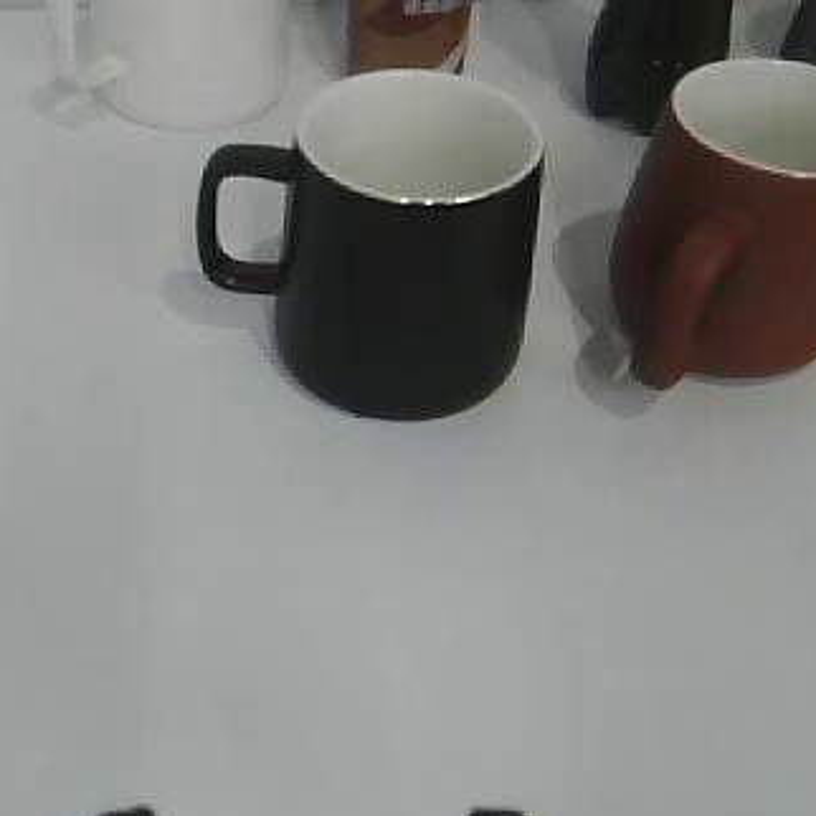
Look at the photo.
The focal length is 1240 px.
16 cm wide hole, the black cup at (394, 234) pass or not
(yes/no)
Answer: Yes
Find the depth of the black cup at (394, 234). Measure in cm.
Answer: Approximately 38.4 cm
